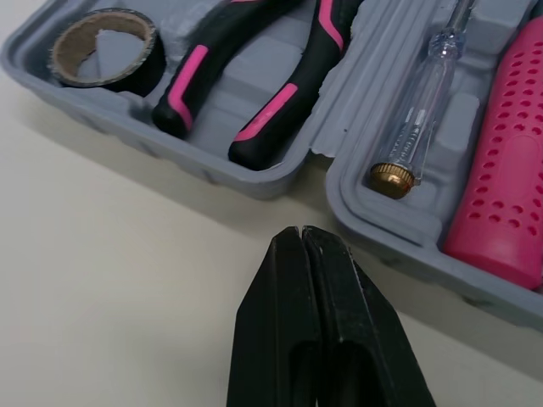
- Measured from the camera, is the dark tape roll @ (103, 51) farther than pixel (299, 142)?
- yes
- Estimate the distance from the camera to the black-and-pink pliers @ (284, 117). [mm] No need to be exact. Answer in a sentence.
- It's roughly 112mm from the lens.
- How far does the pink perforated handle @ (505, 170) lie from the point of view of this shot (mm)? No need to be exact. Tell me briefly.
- Looks like 98mm.
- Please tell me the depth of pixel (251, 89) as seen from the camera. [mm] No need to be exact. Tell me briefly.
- Depth: 123mm.
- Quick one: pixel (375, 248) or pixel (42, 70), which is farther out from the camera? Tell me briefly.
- Probably pixel (42, 70).
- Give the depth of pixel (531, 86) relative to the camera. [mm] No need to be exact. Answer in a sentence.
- It's about 108mm away.
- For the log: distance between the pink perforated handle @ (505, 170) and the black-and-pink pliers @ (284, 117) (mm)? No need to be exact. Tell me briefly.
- Estimated: 69mm.
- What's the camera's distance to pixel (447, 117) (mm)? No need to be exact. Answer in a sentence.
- The depth is 113mm.
